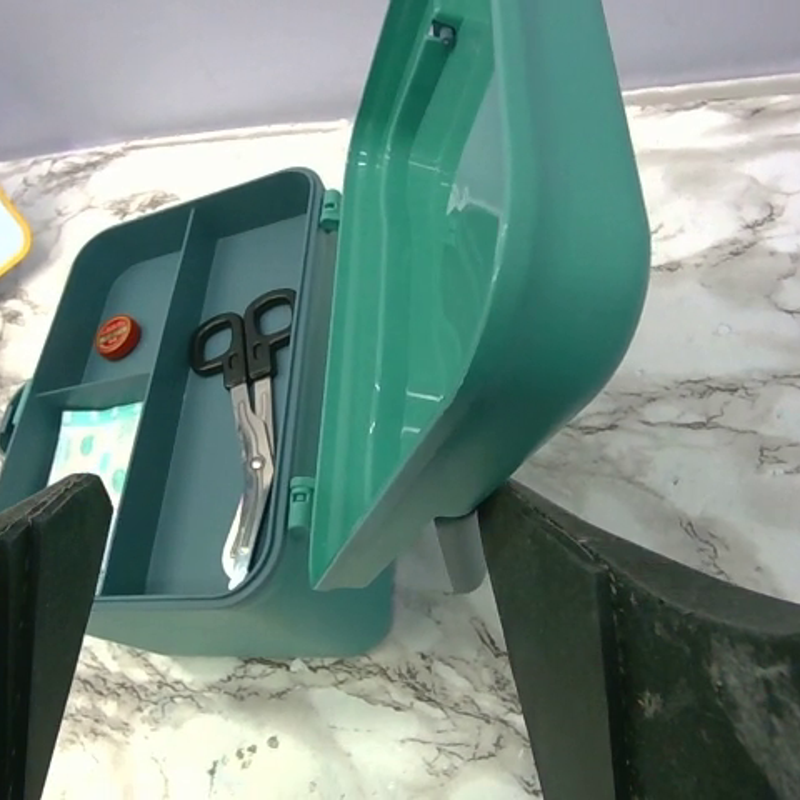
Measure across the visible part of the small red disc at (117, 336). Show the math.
True size ≈ 2.5 cm
Edge pixels: (100, 354), (133, 321)
Apparent size = sqrt((133 - 100)^2 + (354 - 321)^2) = 47 px
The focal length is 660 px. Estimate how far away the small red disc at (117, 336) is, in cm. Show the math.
Depth = focal length * true size / apparent size = 660 * 2.5 / 47 = 35.1 cm
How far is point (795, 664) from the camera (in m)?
0.050
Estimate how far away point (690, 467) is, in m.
0.297
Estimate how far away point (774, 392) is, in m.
0.298
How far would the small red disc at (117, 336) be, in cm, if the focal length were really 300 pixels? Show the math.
Depth = focal length * true size / apparent size = 300 * 2.5 / 47 = 16.0 cm
